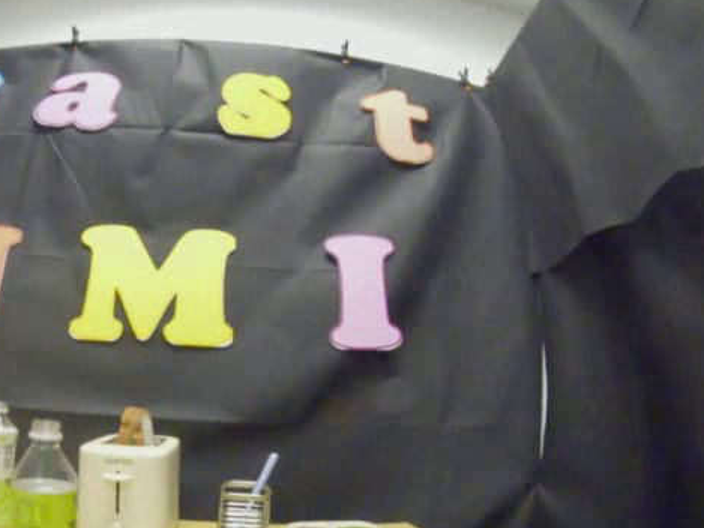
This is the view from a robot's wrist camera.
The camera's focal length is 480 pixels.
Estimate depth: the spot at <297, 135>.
1173 mm.
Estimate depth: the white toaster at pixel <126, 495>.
503 mm.
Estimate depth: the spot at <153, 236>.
973 mm.
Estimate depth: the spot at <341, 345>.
971 mm.
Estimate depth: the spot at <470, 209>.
1180 mm.
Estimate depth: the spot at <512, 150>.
1236 mm.
